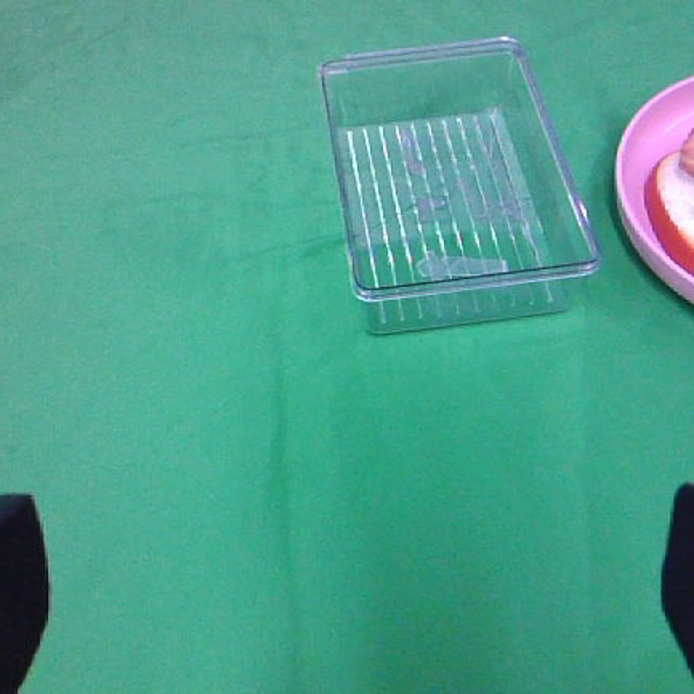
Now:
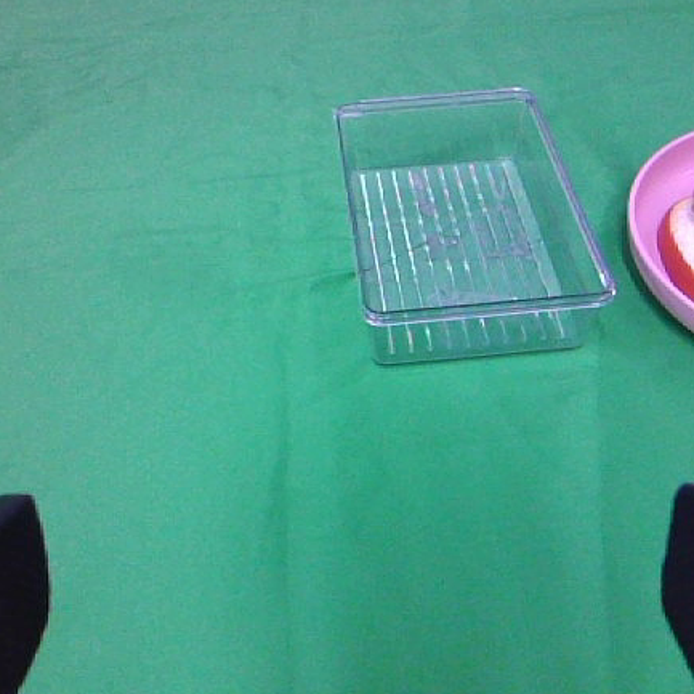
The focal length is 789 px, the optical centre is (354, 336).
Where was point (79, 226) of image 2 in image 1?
[66, 196]
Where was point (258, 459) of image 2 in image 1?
[257, 434]
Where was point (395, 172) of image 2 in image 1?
[382, 128]
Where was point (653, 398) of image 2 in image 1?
[638, 361]
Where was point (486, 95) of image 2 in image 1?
[473, 47]
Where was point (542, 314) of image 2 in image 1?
[531, 284]
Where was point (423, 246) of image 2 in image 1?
[412, 208]
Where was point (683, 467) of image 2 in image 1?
[665, 430]
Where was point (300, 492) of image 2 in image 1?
[299, 466]
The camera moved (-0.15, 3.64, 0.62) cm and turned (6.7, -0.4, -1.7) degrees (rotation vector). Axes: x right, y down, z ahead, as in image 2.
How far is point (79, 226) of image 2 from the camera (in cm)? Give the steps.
In image 1: (66, 196)
Lens distortion: small
Corrected for the turn = (66, 196) rotated by (-6.7, 0.4, 1.7) degrees = (79, 282)
Shift in y = 282 - 226 = 56 px
Pixels from centre = 282 - 336 = -54 px
Depth = (focal length * move down - pixels from centre * move ahead) / shift = (789 * 3.64 - (-54) * 0.62) / 56 = (2871.96 - (-33.48)) / 56 = 2905.44 / 56 = 51.9 cm
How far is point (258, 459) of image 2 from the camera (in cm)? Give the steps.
In image 1: (257, 434)
Lens distortion: small
Corrected for the turn = (257, 434) rotated by (-6.7, 0.4, 1.7) degrees = (256, 526)
Shift in y = 526 - 459 = 67 px
Pixels from centre = 526 - 336 = 190 px
Depth = (focal length * move down - pixels from centre * move ahead) / shift = (789 * 3.64 - 190 * 0.62) / 67 = (2871.96 - 117.8) / 67 = 2754.16 / 67 = 41.1 cm
